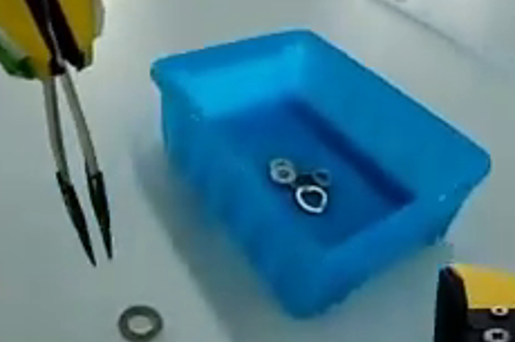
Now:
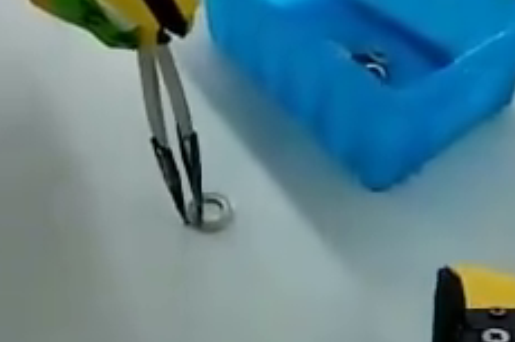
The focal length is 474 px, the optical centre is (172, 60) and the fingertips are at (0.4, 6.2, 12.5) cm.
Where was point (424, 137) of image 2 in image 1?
[350, 278]
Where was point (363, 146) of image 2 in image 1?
[293, 278]
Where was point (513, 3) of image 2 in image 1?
[461, 146]
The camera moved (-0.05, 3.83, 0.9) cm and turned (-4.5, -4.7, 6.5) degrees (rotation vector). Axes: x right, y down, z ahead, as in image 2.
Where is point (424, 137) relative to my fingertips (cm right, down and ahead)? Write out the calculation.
Same point in image 1: (350, 278)
Lens distortion: too large to triangulate
Depth by eye ≈ 16.6 cm
Right of the camera ≈ 9.9 cm
Down from the camera ≈ 3.0 cm
From the fingertips = (right, down, depth) - fingertips = (9.9, 3.0, 16.6) - (0.4, 6.2, 12.5) = (9.5, -3.2, 4.1) cm
Between the fingers? no
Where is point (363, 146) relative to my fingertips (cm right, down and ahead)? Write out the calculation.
Same point in image 1: (293, 278)
Lens distortion: too large to triangulate
Depth by eye ≈ 17.3 cm
Right of the camera ≈ 7.5 cm
Down from the camera ≈ 3.4 cm
From the fingertips = (right, down, depth) - fingertips = (7.5, 3.4, 17.3) - (0.4, 6.2, 12.5) = (7.1, -2.8, 4.8) cm
Between the fingers? no
